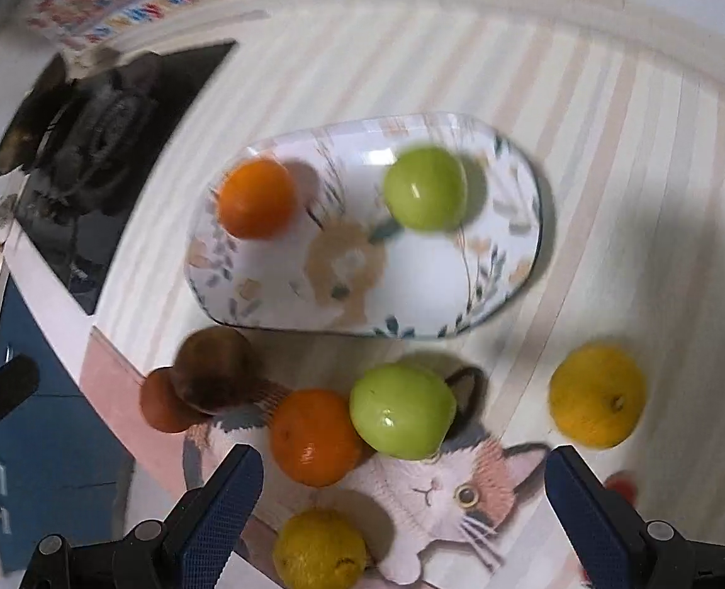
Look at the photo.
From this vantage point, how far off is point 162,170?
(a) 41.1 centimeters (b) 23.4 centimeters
a

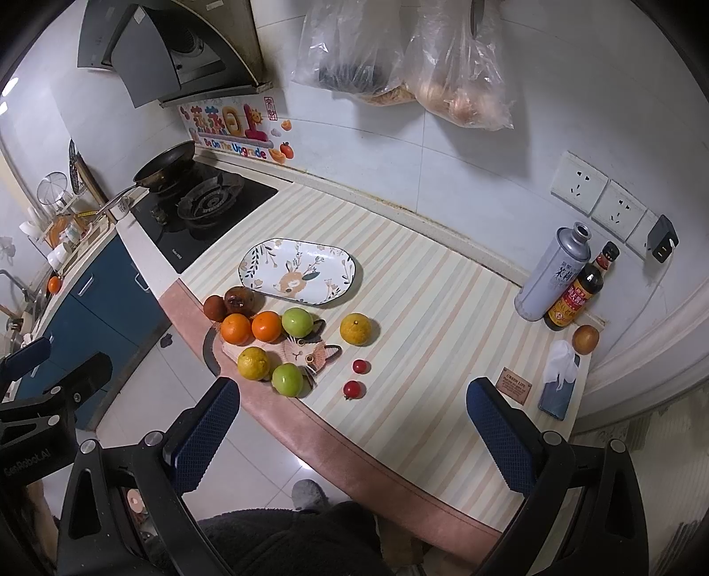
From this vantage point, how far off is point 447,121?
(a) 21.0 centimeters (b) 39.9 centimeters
b

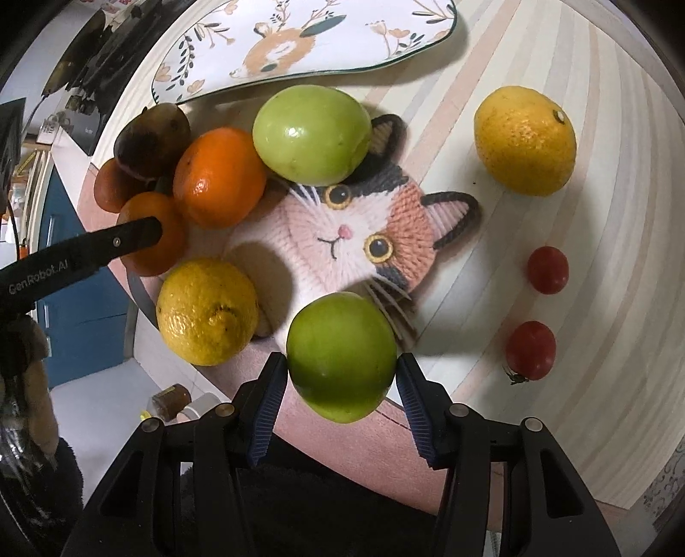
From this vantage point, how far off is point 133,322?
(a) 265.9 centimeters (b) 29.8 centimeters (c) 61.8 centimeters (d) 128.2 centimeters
d

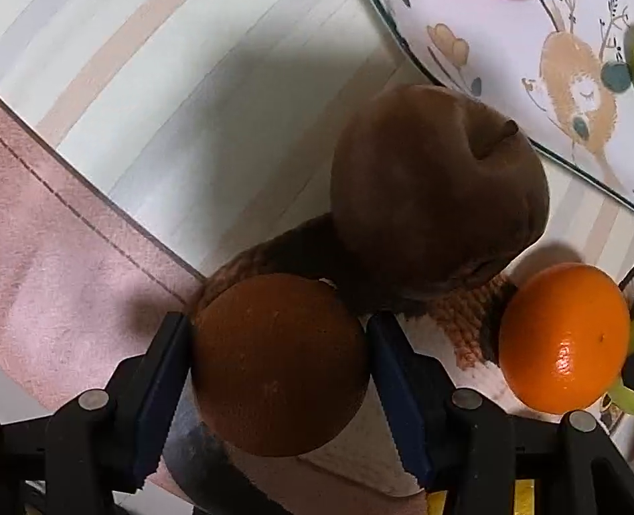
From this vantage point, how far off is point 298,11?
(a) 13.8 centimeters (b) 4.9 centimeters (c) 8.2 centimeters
a

